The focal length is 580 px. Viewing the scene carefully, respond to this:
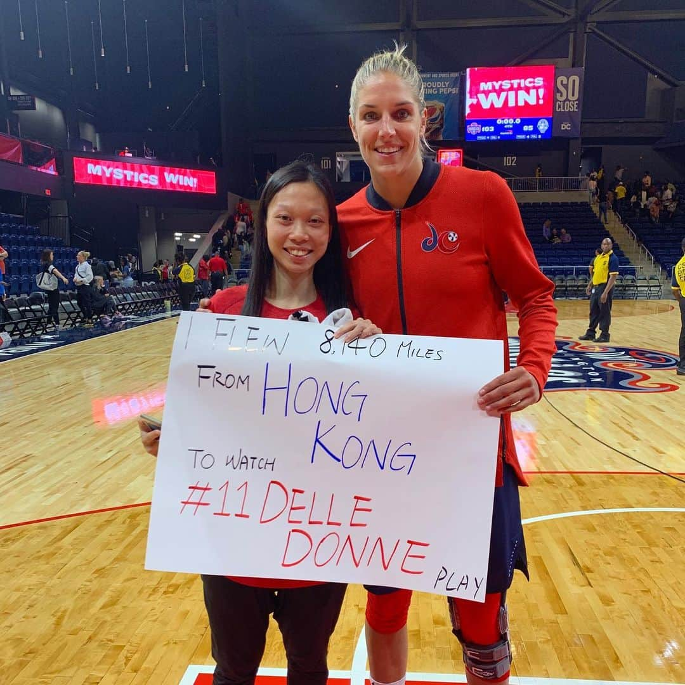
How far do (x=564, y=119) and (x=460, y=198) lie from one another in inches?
764

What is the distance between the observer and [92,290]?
34.0 ft

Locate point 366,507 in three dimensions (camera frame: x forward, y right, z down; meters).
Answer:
(1.15, 0.05, 0.33)

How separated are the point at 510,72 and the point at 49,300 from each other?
14.8 m

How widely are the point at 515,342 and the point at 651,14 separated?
17.2 metres

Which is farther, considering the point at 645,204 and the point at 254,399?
the point at 645,204

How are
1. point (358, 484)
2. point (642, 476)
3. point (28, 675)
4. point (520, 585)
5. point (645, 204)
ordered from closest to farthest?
point (358, 484) → point (28, 675) → point (520, 585) → point (642, 476) → point (645, 204)

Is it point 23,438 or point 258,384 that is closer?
point 258,384

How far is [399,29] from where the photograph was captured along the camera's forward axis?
1900cm

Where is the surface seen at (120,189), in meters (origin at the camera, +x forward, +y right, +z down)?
(15.62, -6.00, -4.12)

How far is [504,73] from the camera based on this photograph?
1755cm

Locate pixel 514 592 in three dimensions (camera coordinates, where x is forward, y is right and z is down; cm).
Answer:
(213, 64, 92)

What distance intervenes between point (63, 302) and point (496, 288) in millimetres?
11406

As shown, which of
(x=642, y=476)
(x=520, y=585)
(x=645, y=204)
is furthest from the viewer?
(x=645, y=204)

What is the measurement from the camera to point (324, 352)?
3.82 ft

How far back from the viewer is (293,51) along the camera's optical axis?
1997 centimetres

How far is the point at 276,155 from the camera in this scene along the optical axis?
20.7 metres

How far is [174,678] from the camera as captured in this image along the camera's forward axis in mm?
1684

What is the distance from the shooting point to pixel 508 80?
57.9 ft

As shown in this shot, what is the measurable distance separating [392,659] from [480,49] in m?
21.6

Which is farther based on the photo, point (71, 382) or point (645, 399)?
point (71, 382)

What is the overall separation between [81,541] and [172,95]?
63.5ft

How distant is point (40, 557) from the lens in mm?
2400
